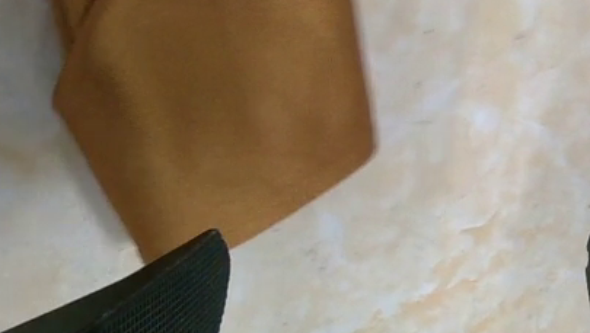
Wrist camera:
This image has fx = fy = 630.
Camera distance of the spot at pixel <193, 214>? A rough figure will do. 18 cm.
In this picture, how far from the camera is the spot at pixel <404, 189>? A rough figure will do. 26 cm.
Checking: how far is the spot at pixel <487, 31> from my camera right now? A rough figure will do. 26 cm.
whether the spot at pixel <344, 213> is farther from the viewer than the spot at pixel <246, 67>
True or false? True.
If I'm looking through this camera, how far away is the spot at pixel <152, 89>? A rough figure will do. 16 cm.
